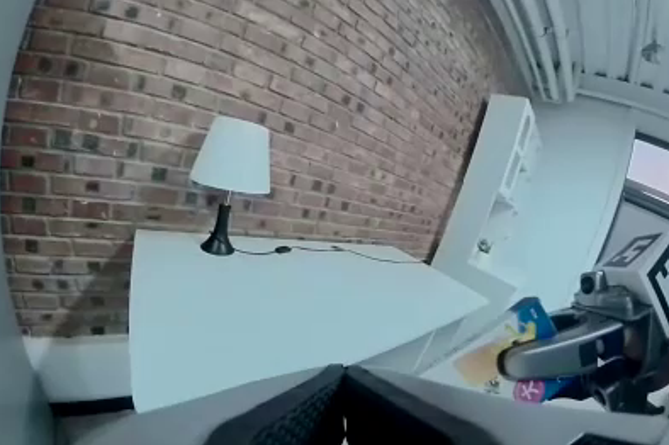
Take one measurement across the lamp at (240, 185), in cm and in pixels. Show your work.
Real size ≈ 17.2 cm
Edges: (201, 185), (269, 185)
Apparent size = 269 - 201 = 68 px
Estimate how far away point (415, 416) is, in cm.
6.0
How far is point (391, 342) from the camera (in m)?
0.566
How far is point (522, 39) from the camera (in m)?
1.495
